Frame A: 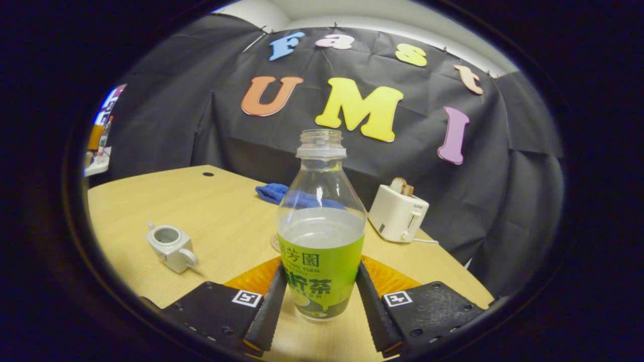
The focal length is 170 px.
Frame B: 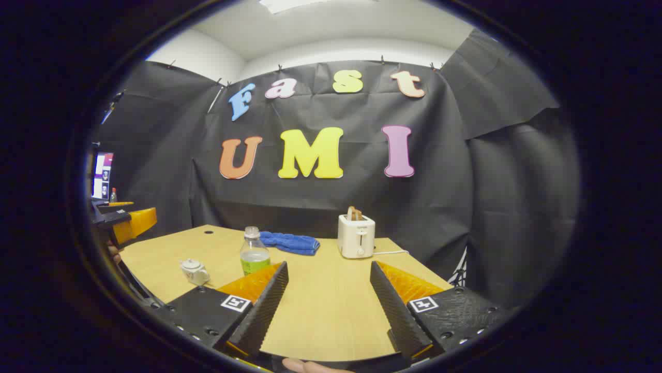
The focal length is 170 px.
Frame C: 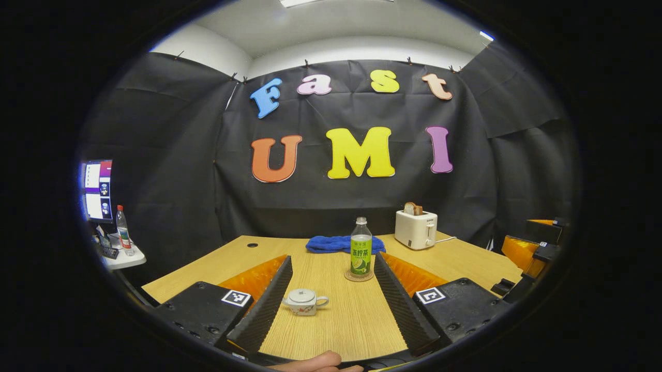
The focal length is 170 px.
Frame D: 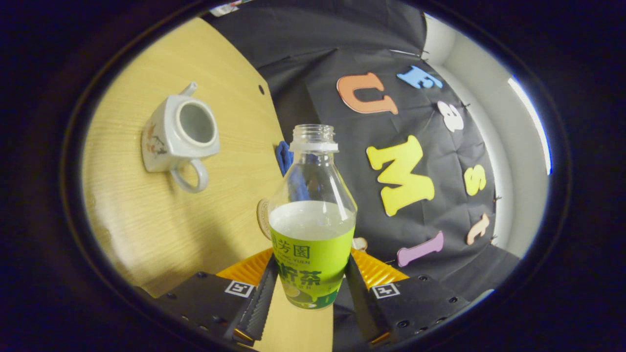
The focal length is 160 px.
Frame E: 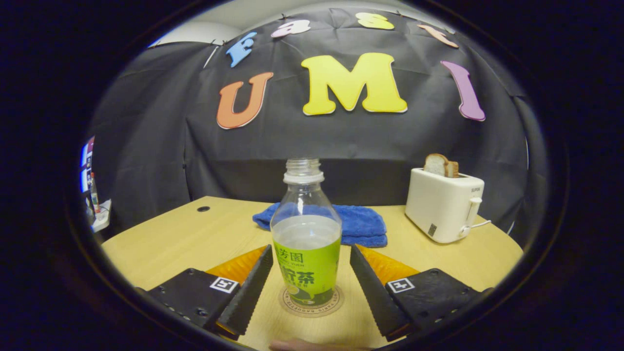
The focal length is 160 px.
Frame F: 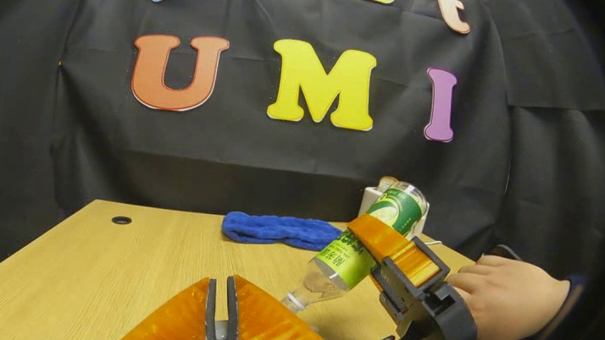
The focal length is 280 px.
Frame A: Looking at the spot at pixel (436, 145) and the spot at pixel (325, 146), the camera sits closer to the spot at pixel (325, 146).
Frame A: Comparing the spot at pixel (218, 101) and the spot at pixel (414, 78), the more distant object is the spot at pixel (218, 101).
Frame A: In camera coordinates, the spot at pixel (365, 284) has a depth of 8.6 cm.
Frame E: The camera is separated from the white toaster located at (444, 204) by 24.0 cm.
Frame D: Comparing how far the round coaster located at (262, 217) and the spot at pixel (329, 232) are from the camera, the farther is the round coaster located at (262, 217).
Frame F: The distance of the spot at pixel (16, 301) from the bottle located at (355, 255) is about 43.9 cm.
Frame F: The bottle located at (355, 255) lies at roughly 26.5 cm from the camera.
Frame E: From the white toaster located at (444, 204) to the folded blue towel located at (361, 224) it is 19.9 cm.
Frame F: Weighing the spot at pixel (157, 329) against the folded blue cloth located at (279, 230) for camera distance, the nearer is the spot at pixel (157, 329).
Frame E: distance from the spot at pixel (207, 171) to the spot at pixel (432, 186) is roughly 97.8 cm
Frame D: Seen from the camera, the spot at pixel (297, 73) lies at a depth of 71.8 cm.
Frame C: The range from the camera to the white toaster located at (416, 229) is 55.4 cm.
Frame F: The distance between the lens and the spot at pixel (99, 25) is 61.1 cm.
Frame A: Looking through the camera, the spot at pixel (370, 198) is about 68.2 cm away.
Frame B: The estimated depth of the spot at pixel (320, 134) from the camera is 88.2 cm.
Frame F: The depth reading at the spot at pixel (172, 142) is 71.9 cm.
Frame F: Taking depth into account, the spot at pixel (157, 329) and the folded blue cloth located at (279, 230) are 58.5 cm apart.
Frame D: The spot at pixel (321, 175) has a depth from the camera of 9.8 cm.
